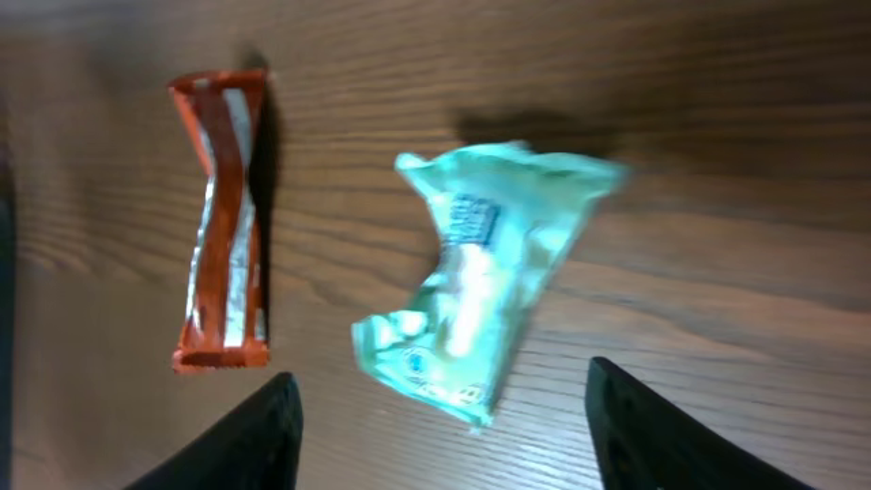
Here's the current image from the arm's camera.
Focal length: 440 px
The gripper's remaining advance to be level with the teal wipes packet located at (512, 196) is 0.071 m.
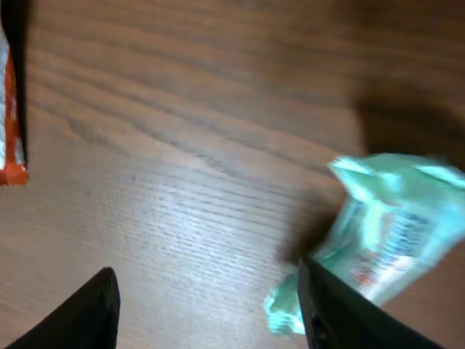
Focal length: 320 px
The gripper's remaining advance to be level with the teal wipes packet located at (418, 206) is 0.035 m.
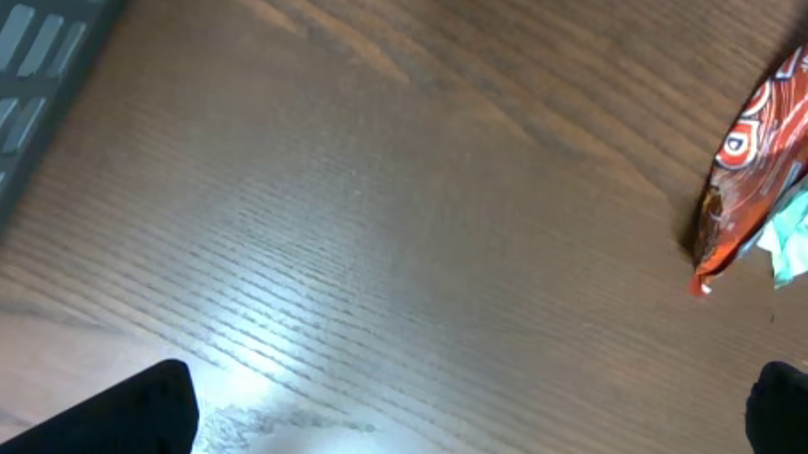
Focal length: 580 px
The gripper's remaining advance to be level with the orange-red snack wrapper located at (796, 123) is 0.224 m.
